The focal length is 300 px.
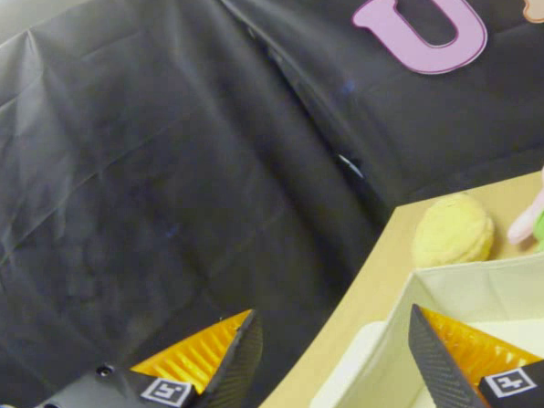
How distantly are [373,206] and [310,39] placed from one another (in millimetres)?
649

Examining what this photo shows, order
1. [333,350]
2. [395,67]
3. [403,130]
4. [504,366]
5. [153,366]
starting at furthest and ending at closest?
1. [403,130]
2. [395,67]
3. [333,350]
4. [153,366]
5. [504,366]

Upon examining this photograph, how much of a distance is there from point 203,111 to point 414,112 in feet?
1.940

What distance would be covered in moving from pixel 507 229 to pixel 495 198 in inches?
4.81

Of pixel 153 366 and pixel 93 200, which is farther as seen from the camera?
pixel 93 200

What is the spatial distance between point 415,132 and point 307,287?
59.0 centimetres

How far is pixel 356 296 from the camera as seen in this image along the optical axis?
2.131 ft

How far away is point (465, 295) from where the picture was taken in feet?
0.960

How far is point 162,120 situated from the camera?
0.742 meters

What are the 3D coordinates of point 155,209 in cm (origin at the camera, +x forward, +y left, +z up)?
(69.2, 28.5, -1.6)

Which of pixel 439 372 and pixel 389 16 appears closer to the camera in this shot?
pixel 439 372

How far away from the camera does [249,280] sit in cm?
74.1

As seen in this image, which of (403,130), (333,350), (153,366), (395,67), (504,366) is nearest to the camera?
(504,366)

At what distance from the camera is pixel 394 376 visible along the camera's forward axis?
260mm

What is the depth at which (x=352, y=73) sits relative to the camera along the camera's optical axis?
0.777 meters

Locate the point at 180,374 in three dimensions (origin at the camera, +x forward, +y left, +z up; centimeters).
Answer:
(8.9, 3.7, -7.0)

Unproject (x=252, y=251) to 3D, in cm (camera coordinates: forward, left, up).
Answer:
(76.3, 5.3, -13.9)

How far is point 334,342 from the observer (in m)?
0.573

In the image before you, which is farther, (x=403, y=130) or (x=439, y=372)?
(x=403, y=130)

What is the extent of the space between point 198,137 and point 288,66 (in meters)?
0.395

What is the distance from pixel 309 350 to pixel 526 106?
84.7 centimetres

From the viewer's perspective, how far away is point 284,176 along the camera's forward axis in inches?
34.12

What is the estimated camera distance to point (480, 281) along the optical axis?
10.38 inches
